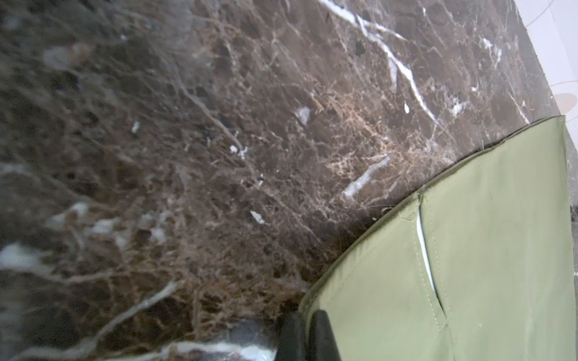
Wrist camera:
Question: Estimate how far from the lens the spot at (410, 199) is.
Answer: 15.7 centimeters

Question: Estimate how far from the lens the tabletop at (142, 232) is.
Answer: 8.7 centimeters

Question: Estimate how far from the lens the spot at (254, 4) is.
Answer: 11.0 centimeters

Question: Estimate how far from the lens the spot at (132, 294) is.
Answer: 8.5 centimeters

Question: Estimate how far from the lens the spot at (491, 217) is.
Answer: 20.8 centimeters

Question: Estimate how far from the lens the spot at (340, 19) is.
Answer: 13.4 centimeters

